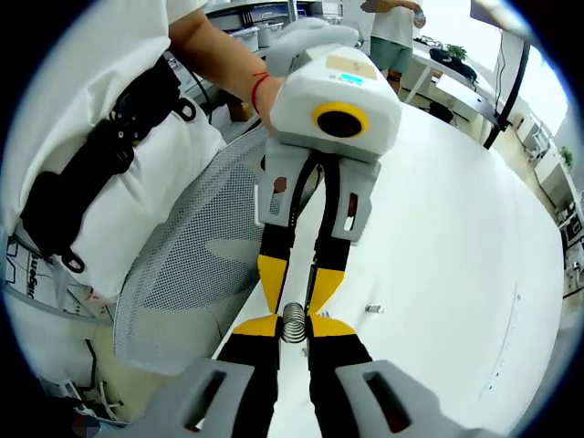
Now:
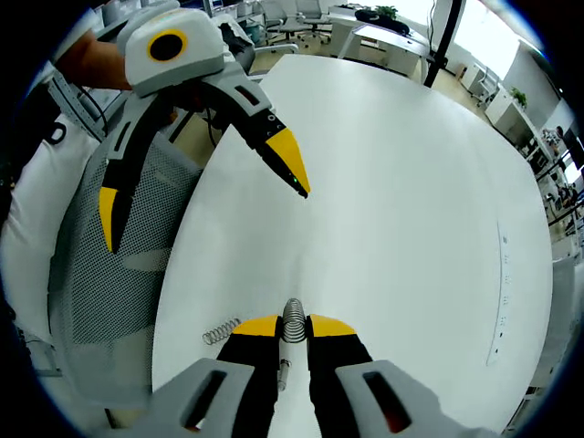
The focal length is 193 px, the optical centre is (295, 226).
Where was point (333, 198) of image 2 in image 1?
[406, 235]
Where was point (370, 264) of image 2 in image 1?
[421, 287]
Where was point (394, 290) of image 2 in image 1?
[432, 309]
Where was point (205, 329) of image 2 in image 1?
hidden
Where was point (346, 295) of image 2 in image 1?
[402, 305]
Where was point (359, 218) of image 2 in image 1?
[420, 254]
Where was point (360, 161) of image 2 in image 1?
[427, 211]
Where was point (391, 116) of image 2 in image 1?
[453, 175]
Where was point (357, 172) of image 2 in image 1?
[424, 219]
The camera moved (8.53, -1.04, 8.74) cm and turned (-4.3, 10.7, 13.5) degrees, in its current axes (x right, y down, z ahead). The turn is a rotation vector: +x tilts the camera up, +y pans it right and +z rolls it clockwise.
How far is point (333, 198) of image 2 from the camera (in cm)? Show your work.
Same point in image 1: (406, 235)
Lens distortion: too large to triangulate
Estimated depth ~ 24.7 cm
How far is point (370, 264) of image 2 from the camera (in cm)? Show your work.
Same point in image 1: (421, 287)
Lens distortion: too large to triangulate
Estimated depth ~ 21.7 cm
